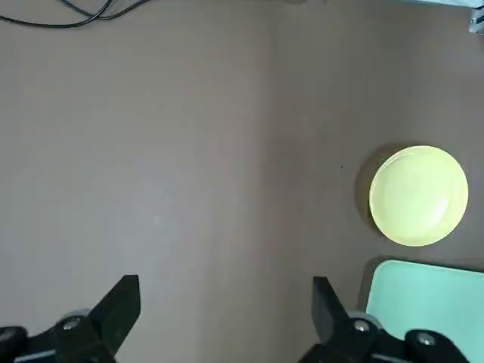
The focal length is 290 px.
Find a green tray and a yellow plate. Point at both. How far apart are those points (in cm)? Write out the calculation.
Green tray: pixel (412, 295), depth ≈ 56.4 cm
Yellow plate: pixel (419, 189), depth ≈ 54.3 cm
Offset across the image ≈ 20.6 cm
Depth offset = 56.4 − 54.3 = 2.1 cm
Distance = √(offset across the image² + depth offset²) = √(20.6² + 2.1²) = 20.7 cm
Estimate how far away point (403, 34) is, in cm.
51.7
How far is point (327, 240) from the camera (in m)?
0.55
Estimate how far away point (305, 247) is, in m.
0.55
